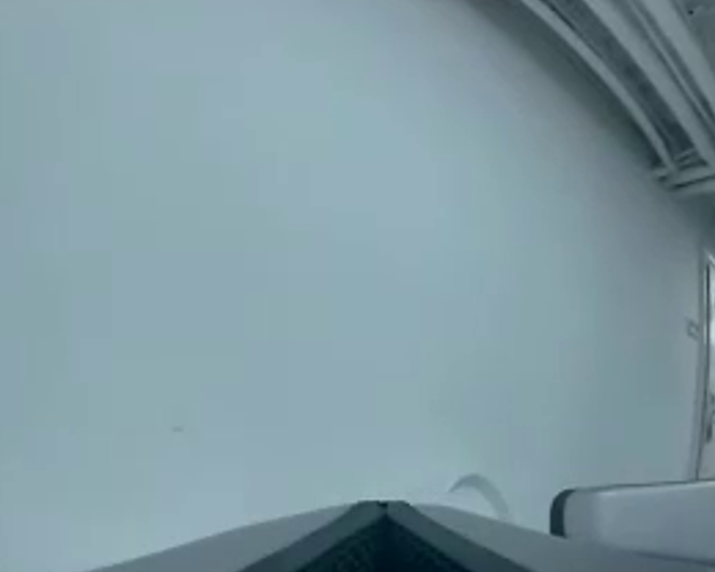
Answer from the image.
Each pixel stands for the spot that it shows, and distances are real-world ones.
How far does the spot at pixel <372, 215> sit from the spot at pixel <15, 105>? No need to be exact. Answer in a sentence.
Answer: Measured point to point, the spot at pixel <15, 105> and the spot at pixel <372, 215> are 78 cm apart.
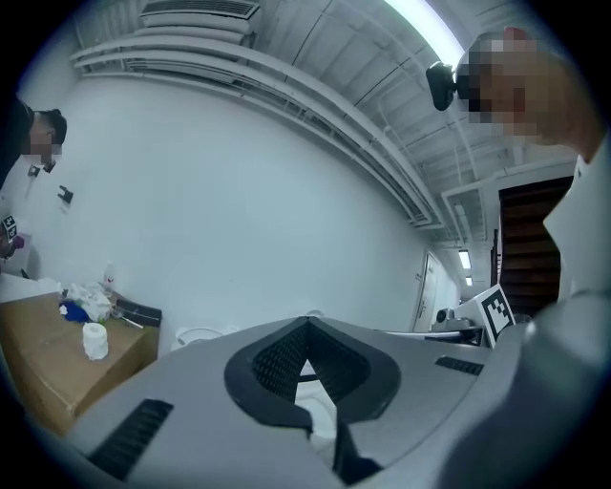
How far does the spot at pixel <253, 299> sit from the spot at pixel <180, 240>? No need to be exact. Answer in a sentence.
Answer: Measured point to point, the spot at pixel <180, 240> and the spot at pixel <253, 299> are 64 cm apart.
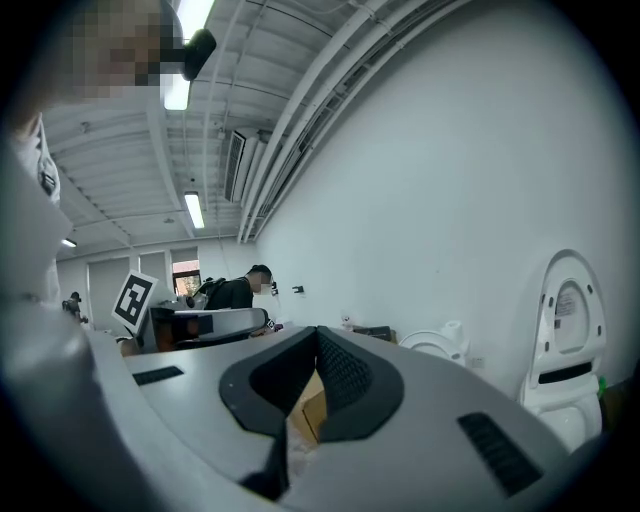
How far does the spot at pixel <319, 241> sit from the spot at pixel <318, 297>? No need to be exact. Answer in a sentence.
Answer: Measured point to point, the spot at pixel <318, 297> and the spot at pixel <319, 241> are 69 cm apart.
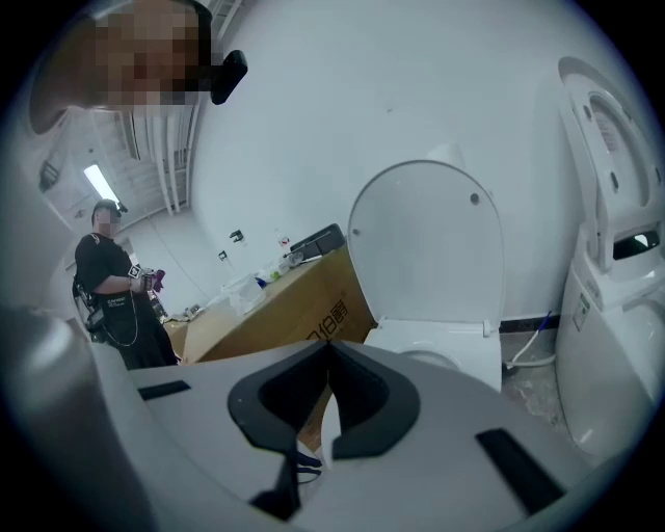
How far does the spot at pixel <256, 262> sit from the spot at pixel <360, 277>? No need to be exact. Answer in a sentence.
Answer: Measured point to point, the spot at pixel <360, 277> and the spot at pixel <256, 262> are 153 cm apart.
